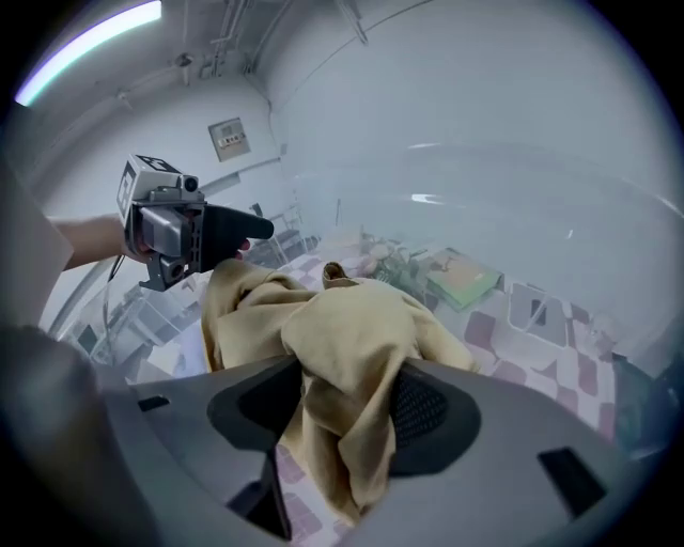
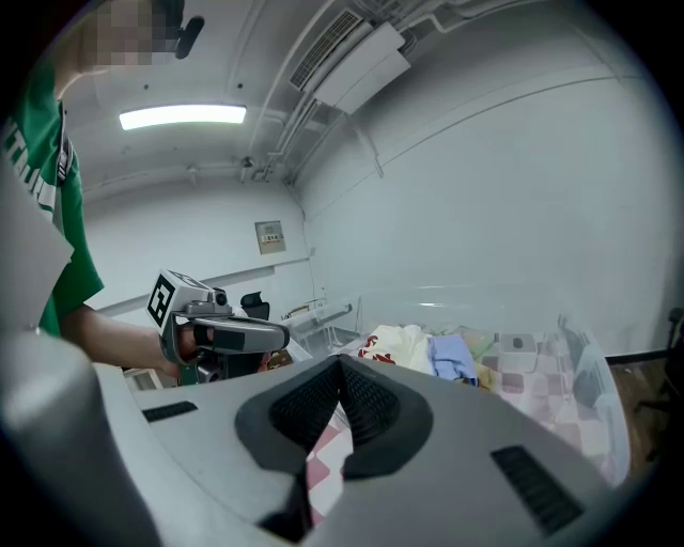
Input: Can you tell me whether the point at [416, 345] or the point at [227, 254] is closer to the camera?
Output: Comparing the point at [416, 345] and the point at [227, 254], the smaller distance from the camera belongs to the point at [416, 345].
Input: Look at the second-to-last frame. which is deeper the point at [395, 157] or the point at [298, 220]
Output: Of the two, the point at [395, 157] and the point at [298, 220], the farther is the point at [298, 220].
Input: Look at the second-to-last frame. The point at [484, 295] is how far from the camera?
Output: The point at [484, 295] lies at roughly 0.30 metres from the camera.
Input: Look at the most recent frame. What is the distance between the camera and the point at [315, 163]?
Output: The point at [315, 163] lies at roughly 2.26 metres from the camera.
